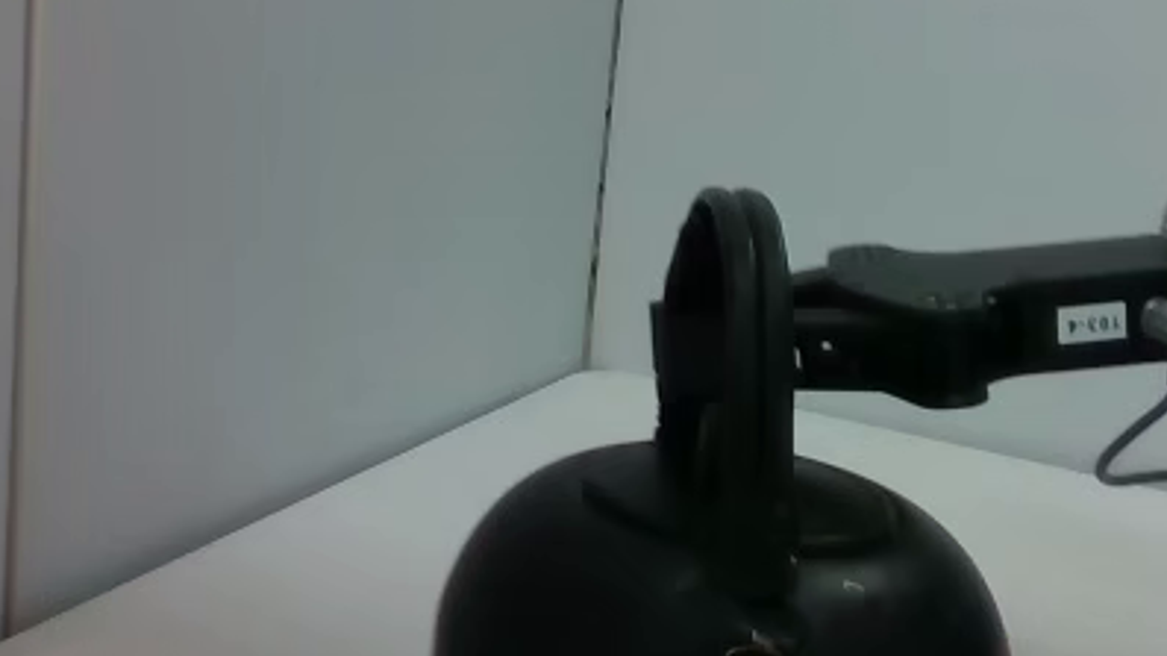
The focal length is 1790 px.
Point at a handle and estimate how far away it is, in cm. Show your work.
Pixel: (742, 428)
Endpoints: (721, 189), (727, 589)
Span in pixels = sqrt((727 - 721)^2 + (589 - 189)^2) = 400 px
Physical span: about 8.7 cm
Distance = focal length * physical span / span in pixels = 1790 * 8.7 / 400 = 38.9 cm
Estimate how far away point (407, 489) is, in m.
0.727
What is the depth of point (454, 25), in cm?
75.6
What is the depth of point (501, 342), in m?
0.843
